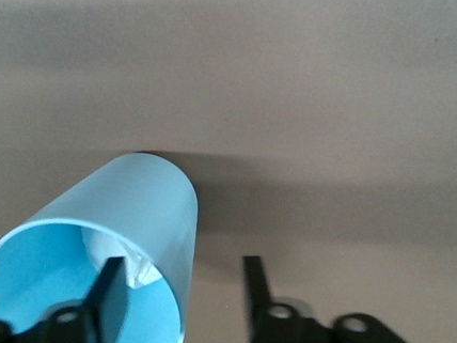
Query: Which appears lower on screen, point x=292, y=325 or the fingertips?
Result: Point x=292, y=325 is lower in the camera image.
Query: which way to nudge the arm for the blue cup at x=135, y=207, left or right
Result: Going by the photo, left.
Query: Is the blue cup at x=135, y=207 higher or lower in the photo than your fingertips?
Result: In the photo, the blue cup at x=135, y=207 appears higher than the fingertips.
